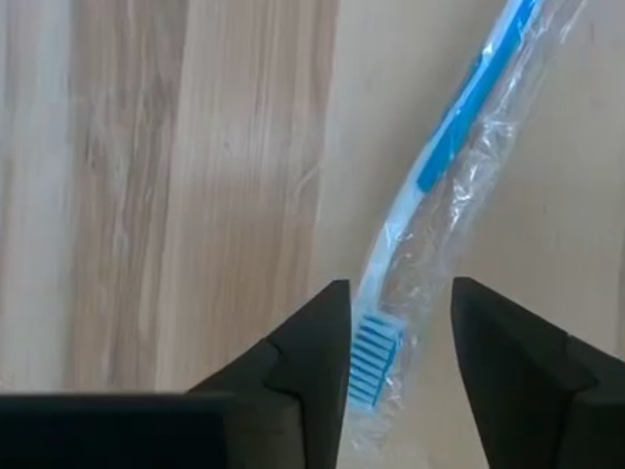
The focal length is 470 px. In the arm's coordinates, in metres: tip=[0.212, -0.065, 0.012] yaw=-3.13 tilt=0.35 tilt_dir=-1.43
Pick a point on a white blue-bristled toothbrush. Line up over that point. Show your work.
White blue-bristled toothbrush: pixel (378, 326)
Where the gripper would land: (402, 281)
Offset right in the image ≈ -0.007 m
Offset up in the image ≈ -0.013 m
Image right, in the arm's axes = (cos(yaw), sin(yaw)) = (cos(-3.13), sin(-3.13)) = (-1.000, -0.012)
Image up, in the arm's axes = (-sin(yaw), cos(yaw)) = (0.012, -1.000)
Move = offset right × image right + offset up × image up = -0.007 × (-1.000, -0.012) + (-0.013) × (0.012, -1.000) = (0.007, 0.013) m
New position = tip + move = (0.212, -0.065) + (0.007, 0.013) = (0.219, -0.052) m
Length of the move = √(0.007² + 0.013²) = 0.015 m
Lined up to begin with (within 0.02 m)? 0.015 < 0.02, so yes
